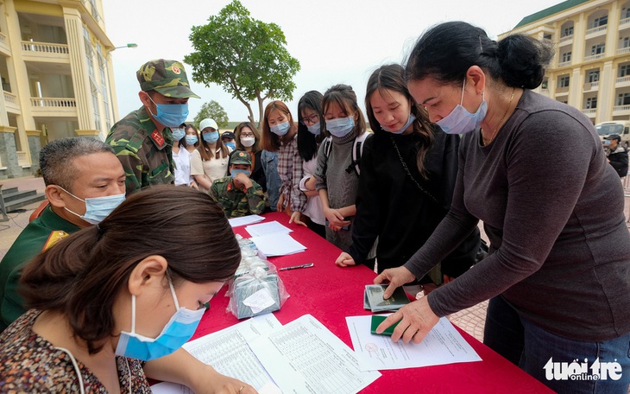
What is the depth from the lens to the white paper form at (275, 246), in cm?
189.4
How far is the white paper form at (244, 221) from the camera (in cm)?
252.3
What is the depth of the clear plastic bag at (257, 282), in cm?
123.7
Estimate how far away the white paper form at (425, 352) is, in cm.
95.9
